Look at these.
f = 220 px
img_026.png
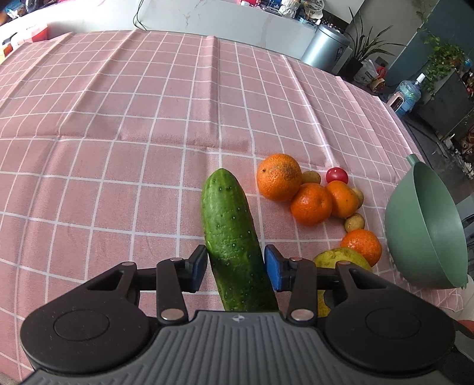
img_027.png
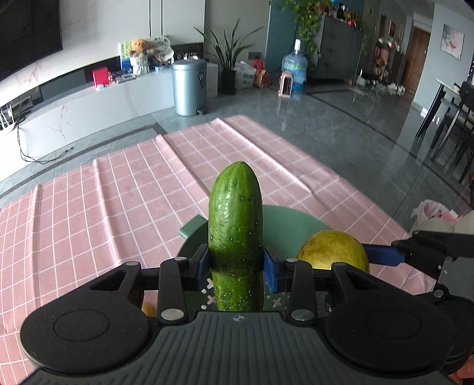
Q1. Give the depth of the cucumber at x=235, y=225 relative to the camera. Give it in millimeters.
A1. The cucumber at x=235, y=225 lies at roughly 126 mm from the camera.

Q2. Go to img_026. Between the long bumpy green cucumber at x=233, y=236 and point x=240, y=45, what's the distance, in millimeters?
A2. The long bumpy green cucumber at x=233, y=236 and point x=240, y=45 sit about 449 mm from each other.

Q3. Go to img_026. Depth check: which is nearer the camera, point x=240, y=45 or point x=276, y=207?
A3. Of point x=276, y=207 and point x=240, y=45, the one nearer the lens is point x=276, y=207.

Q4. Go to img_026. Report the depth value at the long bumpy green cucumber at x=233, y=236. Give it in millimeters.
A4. The camera is separated from the long bumpy green cucumber at x=233, y=236 by 131 mm.

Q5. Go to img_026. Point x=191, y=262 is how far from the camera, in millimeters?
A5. The distance between the lens and point x=191, y=262 is 107 mm.

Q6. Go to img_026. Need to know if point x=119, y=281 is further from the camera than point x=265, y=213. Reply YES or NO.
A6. NO.

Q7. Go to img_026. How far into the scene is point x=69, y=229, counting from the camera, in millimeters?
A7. Judging by eye, point x=69, y=229 is 150 mm from the camera.

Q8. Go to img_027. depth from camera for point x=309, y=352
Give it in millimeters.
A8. Point x=309, y=352 lies at roughly 44 mm from the camera.

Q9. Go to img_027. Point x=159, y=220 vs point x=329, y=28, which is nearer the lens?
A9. From the camera's viewpoint, the closer of point x=159, y=220 and point x=329, y=28 is point x=159, y=220.

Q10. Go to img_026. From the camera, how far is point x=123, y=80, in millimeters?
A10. The camera is separated from point x=123, y=80 by 253 mm.

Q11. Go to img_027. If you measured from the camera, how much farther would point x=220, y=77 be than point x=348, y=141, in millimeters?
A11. Behind point x=348, y=141, at a greater camera distance, sits point x=220, y=77, by 346 mm.

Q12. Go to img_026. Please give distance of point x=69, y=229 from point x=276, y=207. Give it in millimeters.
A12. The estimated distance from point x=276, y=207 to point x=69, y=229 is 201 mm.

